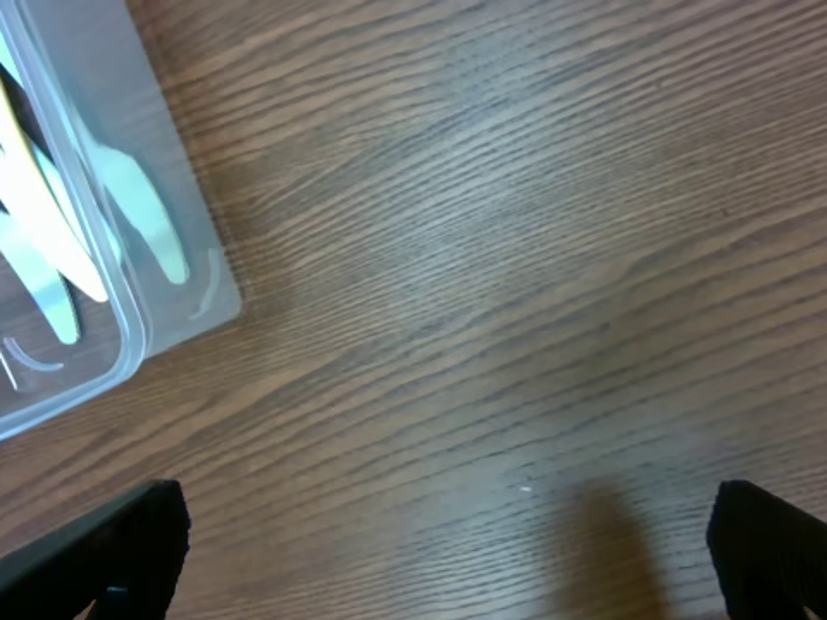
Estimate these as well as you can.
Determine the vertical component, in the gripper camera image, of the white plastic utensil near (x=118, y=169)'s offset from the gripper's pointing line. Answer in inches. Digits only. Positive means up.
0.6

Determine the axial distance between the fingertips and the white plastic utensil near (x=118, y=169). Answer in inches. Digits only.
8.9

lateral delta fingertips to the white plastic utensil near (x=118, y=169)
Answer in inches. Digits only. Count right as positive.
-6.8

